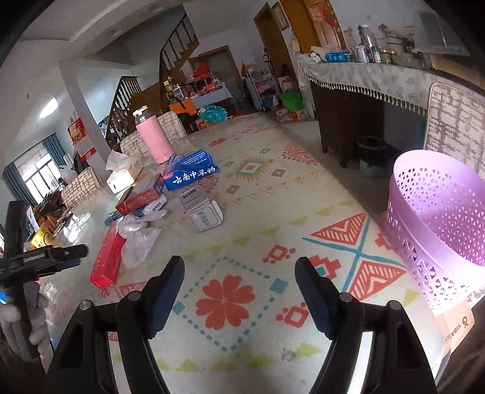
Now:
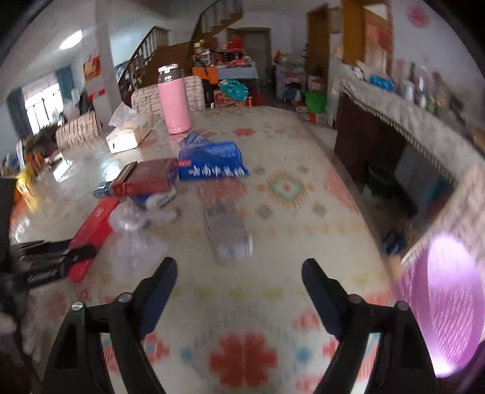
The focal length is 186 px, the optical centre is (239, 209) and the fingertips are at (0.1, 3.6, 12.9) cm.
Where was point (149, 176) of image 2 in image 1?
[142, 191]
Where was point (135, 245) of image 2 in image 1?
[138, 239]
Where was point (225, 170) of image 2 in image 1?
[200, 172]
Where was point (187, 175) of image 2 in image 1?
[172, 184]
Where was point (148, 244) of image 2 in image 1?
[148, 235]
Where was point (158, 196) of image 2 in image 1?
[152, 204]
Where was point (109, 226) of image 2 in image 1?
[119, 237]
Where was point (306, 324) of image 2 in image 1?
[275, 258]
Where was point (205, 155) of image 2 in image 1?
[183, 166]
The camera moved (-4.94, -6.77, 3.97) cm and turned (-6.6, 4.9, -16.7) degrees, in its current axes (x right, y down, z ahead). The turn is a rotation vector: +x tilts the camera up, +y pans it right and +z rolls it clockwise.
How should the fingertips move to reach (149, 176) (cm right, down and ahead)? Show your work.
Same point in image 1: (142, 191)
Lens distortion: too large to triangulate
Estimated depth ≈ 21.6 cm
Right of the camera ≈ -11.5 cm
Down from the camera ≈ -4.2 cm
From the fingertips = (right, down, depth) − fingertips = (-11.5, -4.2, 21.6) − (0.1, 3.6, 12.9) = (-11.6, -7.8, 8.7) cm
Between the fingers? no
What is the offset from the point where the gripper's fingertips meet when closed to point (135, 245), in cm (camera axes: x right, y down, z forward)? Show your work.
Same point in image 1: (138, 239)
Lens distortion: too large to triangulate
Estimated depth ≈ 17.9 cm
Right of the camera ≈ -11.4 cm
Down from the camera ≈ 3.9 cm
From the fingertips = (right, down, depth) − fingertips = (-11.4, 3.9, 17.9) − (0.1, 3.6, 12.9) = (-11.5, 0.3, 5.0) cm
Between the fingers? no
